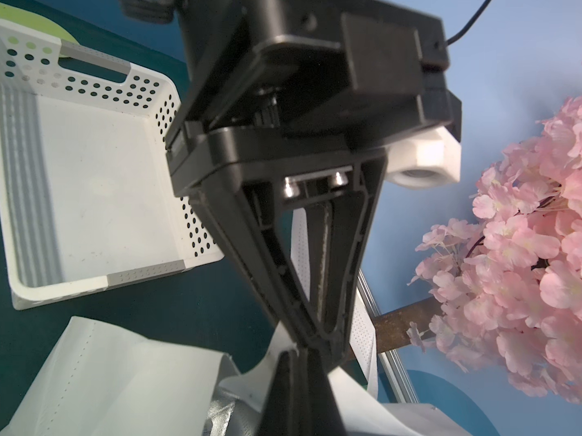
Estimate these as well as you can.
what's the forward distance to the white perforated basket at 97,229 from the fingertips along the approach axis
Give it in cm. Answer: 24.6 centimetres along the approach axis.
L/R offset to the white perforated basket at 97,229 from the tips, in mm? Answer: Around 253 millimetres left.
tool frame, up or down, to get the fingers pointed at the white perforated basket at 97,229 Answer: Shift down.
